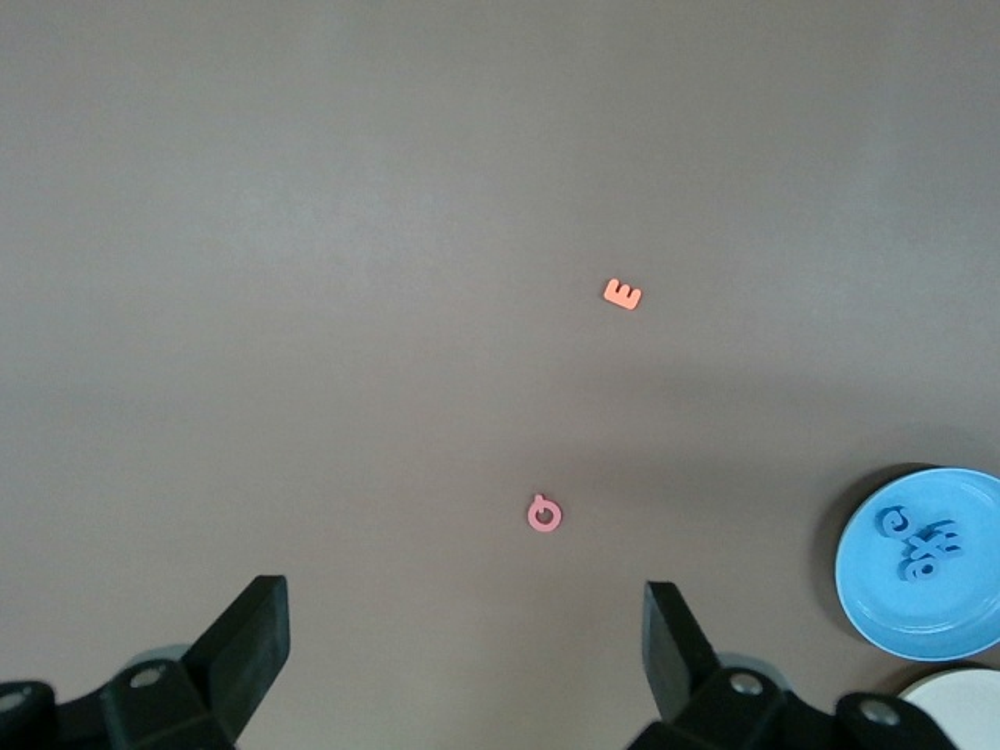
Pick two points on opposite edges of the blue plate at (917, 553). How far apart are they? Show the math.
Real size ≈ 19.2 cm
Edge pixels: (917, 472), (917, 660)
Size in pixels = 660 - 472 = 188 px
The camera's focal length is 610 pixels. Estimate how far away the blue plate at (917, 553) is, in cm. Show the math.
Depth = focal length * real size / size in pixels = 610 * 19.2 / 188 = 62.3 cm
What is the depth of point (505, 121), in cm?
56.3
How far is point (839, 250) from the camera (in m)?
0.568
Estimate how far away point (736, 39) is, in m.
0.545
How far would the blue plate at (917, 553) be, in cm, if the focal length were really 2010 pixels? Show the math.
Depth = focal length * real size / size in pixels = 2010 * 19.2 / 188 = 205.3 cm
